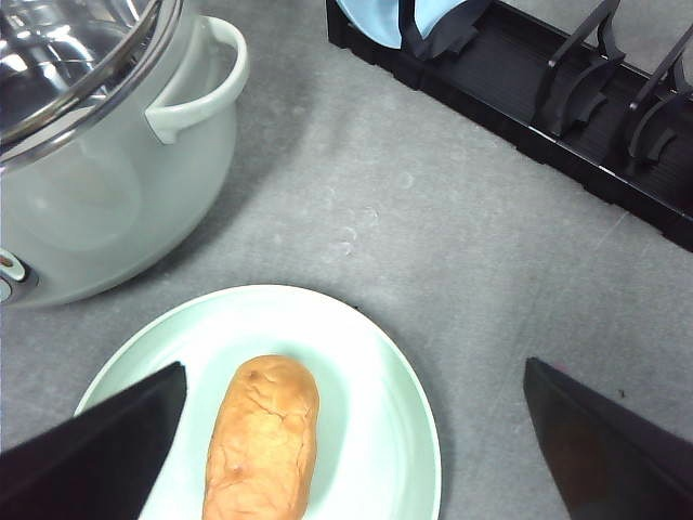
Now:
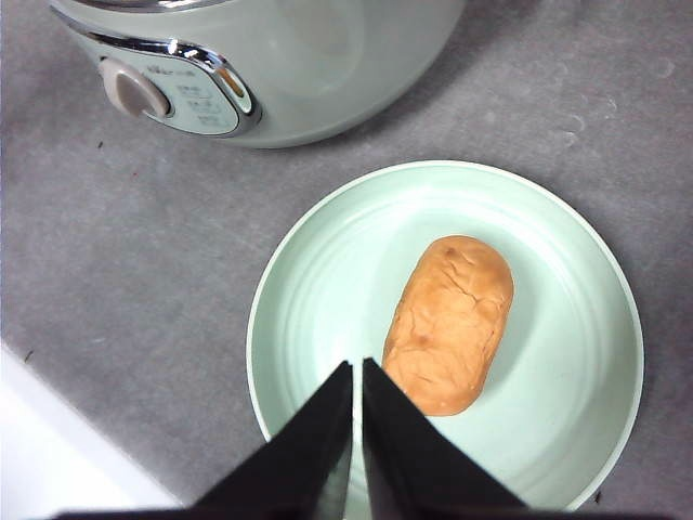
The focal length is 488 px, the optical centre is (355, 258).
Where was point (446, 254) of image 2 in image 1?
[249, 378]
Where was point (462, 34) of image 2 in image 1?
[241, 170]
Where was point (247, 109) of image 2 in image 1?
[20, 276]
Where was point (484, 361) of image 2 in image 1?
[300, 475]
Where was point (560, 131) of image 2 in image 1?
[338, 242]
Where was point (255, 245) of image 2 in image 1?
[53, 410]
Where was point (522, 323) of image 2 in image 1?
[337, 422]
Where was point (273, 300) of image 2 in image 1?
hidden
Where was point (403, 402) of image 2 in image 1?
on the gripper
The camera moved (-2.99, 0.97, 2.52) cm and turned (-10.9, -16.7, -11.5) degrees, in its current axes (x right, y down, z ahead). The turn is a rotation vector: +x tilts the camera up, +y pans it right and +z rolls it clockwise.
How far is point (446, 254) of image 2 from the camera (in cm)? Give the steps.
Same point in image 1: (249, 378)
Lens distortion: small
Corrected for the turn = (249, 378) rotated by (10.9, 16.7, 11.5) degrees = (382, 273)
Disparity in x = 382 - 446 = -64 px
Pixels from centre = 382 - 355 = 27 px
Depth = (focal length × move right - pixels from centre × move ahead) / disparity = (488 × (-2.99) - 27 × 2.52) / (-64) = (-1459.12 - 68.04) / (-64) = -1527.16 / (-64) = 23.9 cm
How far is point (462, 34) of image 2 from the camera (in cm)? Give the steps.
Same point in image 1: (241, 170)
Lens distortion: small
Corrected for the turn = (241, 170) rotated by (10.9, 16.7, 11.5) degrees = (413, 65)
Disparity in x = 413 - 462 = -49 px
Pixels from centre = 413 - 355 = 58 px
Depth = (focal length × move right - pixels from centre × move ahead) / disparity = (488 × (-2.99) - 58 × 2.52) / (-49) = (-1459.12 - 146.16) / (-49) = -1605.28 / (-49) = 32.8 cm
